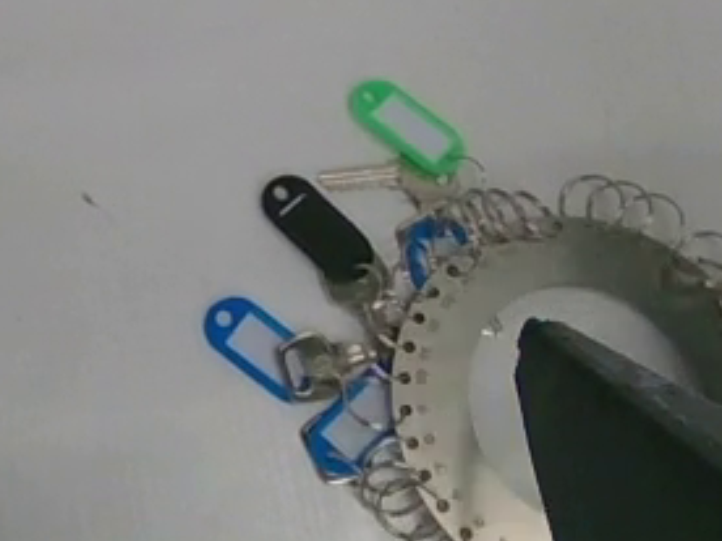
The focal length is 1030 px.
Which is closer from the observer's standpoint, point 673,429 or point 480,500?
point 673,429

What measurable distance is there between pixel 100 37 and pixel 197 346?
12.4 cm

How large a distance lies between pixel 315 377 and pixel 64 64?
15.0 cm

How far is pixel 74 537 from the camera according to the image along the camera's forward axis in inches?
13.27

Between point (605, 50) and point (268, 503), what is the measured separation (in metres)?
0.22

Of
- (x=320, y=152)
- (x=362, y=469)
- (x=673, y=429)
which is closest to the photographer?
(x=673, y=429)

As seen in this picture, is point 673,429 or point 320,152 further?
point 320,152

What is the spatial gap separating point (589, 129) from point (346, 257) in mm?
111

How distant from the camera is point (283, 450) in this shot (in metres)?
0.36

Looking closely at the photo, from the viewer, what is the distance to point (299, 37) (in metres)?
0.39

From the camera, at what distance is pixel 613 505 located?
0.398 ft

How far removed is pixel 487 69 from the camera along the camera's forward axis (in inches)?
15.90

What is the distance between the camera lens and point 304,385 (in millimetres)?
361

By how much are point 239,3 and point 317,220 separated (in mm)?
94

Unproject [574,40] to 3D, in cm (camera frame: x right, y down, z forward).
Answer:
(8.3, -9.1, 41.4)

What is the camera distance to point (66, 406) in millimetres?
346

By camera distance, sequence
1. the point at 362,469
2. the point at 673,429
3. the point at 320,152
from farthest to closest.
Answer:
the point at 320,152 > the point at 362,469 > the point at 673,429

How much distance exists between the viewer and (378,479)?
1.179ft

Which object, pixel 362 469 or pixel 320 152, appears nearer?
pixel 362 469

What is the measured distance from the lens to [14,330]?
1.144 feet

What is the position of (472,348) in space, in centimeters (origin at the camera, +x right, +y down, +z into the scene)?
(3.8, 2.7, 37.6)

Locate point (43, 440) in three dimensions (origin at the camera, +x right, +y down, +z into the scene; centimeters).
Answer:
(-10.9, 5.8, 34.2)

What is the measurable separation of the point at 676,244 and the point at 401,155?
107mm
